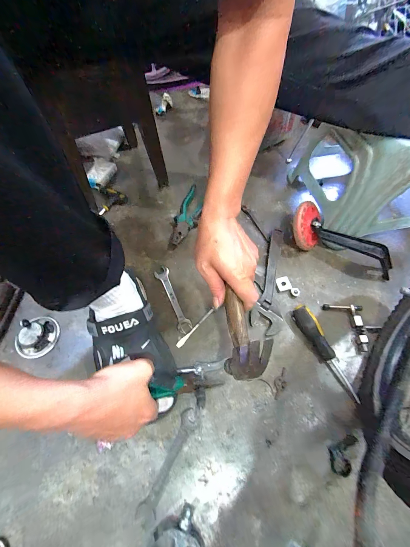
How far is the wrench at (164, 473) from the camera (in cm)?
34.2
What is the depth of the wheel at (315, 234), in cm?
50.3
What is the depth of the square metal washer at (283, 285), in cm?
48.4
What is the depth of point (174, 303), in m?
0.466
